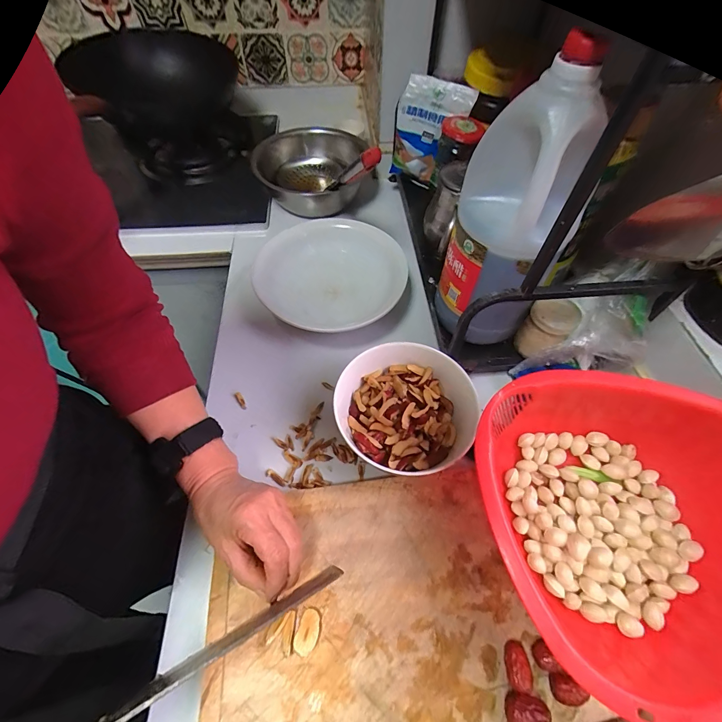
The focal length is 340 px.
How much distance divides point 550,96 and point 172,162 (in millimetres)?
707

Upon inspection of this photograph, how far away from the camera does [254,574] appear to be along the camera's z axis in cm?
28.8

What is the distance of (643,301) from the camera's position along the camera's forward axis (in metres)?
0.352

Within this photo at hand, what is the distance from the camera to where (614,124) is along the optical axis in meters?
0.218

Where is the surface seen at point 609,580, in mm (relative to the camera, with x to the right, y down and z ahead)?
(216, 191, 295)

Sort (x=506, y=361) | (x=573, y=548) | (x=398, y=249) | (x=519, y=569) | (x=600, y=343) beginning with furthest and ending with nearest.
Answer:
1. (x=398, y=249)
2. (x=506, y=361)
3. (x=600, y=343)
4. (x=573, y=548)
5. (x=519, y=569)

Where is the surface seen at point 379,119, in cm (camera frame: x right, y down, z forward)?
(3.5, -44.8, 63.2)

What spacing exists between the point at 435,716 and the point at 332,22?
1135 millimetres

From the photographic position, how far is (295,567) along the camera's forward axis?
292 mm

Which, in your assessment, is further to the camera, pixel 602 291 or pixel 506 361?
pixel 506 361

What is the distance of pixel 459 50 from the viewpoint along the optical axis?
1.577 feet

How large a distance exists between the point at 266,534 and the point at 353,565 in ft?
0.328

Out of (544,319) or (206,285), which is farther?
(206,285)

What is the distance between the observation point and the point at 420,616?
0.302 metres

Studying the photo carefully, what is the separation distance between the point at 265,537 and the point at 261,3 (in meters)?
1.016

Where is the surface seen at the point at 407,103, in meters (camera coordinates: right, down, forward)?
(0.073, -0.405, 0.534)

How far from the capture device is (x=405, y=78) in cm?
50.2

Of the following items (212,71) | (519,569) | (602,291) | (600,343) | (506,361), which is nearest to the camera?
(519,569)

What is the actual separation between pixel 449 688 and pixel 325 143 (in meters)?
0.803

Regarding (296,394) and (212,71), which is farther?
(212,71)

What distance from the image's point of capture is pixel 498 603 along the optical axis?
1.012 feet

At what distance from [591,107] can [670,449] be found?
0.310 m

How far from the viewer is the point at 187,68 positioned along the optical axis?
69.6 cm
